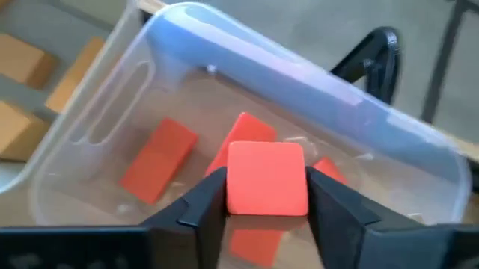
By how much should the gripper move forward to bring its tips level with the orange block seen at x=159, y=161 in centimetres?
About 6.4cm.
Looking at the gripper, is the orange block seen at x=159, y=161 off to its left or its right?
Left.
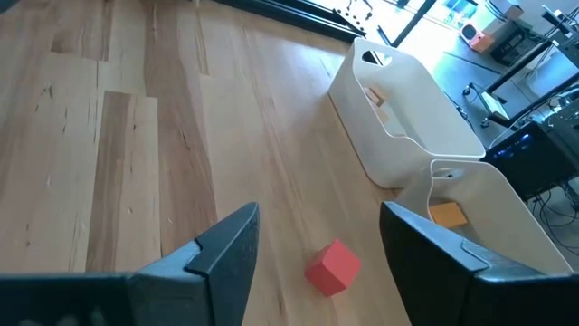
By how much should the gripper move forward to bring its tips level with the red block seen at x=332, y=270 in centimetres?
About 9.1cm.
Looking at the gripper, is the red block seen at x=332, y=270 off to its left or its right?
Right.
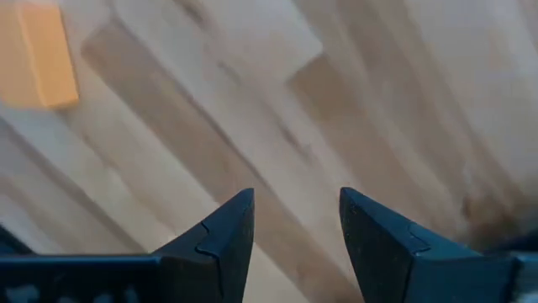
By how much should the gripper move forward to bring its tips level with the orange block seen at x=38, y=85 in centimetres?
About 6.7cm.
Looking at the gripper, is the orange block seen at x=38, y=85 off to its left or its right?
Left.
